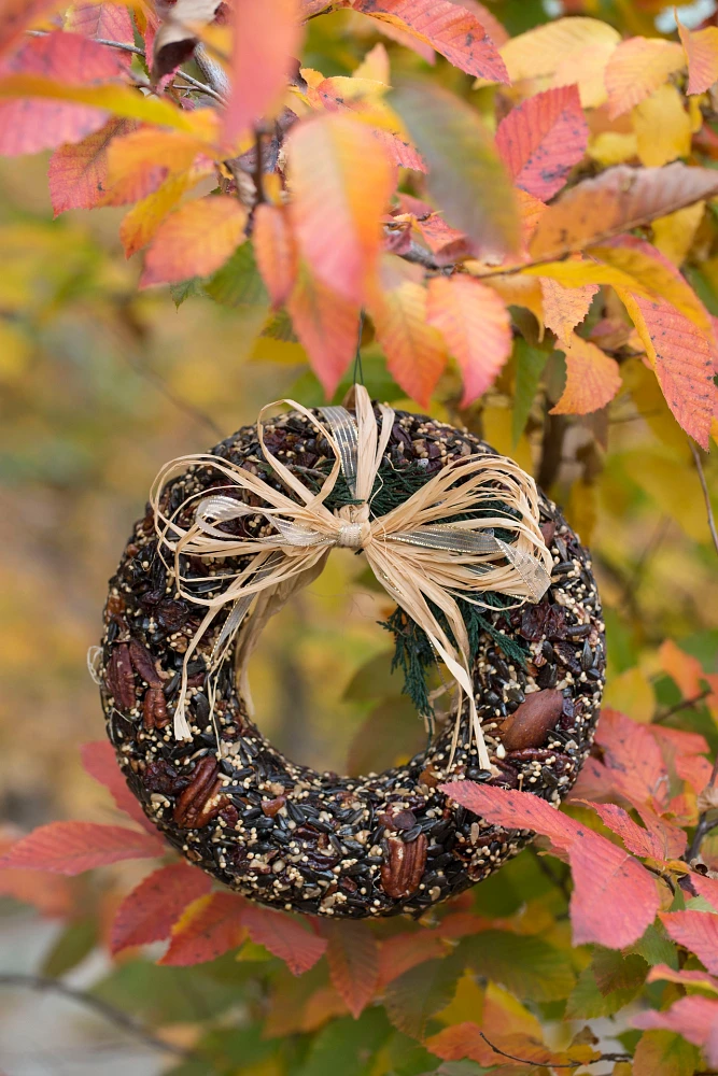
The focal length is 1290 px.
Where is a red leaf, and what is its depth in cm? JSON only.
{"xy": [585, 863], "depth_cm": 49.2}
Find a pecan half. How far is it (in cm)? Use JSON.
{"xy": [404, 866], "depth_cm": 56.1}
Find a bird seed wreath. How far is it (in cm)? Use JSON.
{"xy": [447, 614], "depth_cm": 58.3}
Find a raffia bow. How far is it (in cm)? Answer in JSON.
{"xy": [383, 543], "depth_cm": 57.3}
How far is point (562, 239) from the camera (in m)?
0.451
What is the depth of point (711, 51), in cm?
60.4
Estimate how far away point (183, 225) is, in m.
0.440
